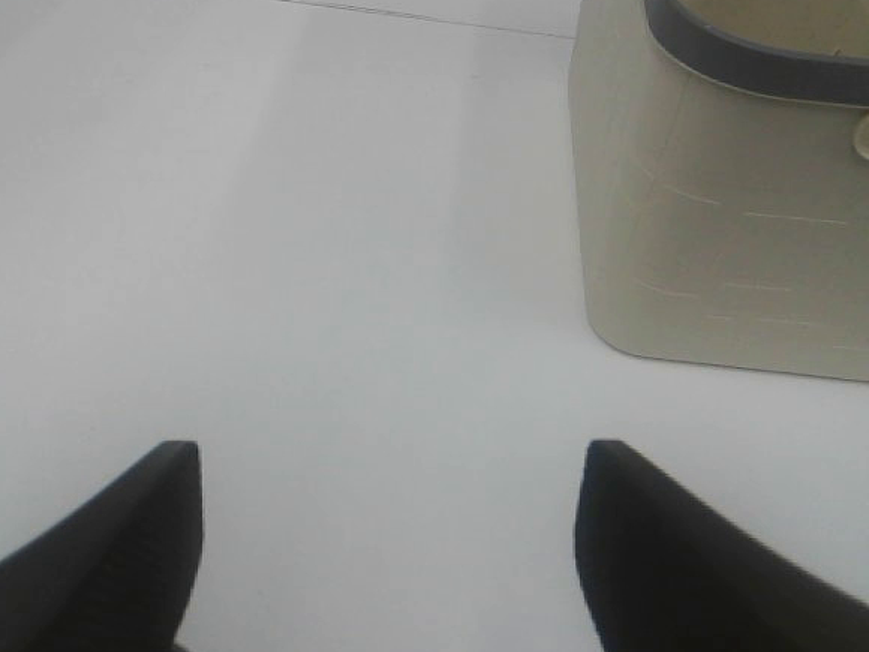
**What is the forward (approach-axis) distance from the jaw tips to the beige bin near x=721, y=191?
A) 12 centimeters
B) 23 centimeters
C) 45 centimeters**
B)

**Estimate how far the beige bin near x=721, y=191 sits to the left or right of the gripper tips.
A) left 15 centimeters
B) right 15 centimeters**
B)

